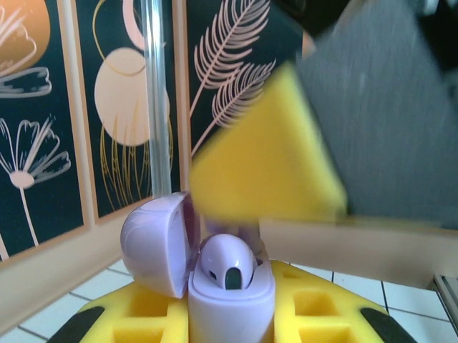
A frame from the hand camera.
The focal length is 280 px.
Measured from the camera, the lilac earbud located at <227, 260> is 6.6 centimeters away.
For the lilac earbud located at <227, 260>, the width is 1.4 centimeters.
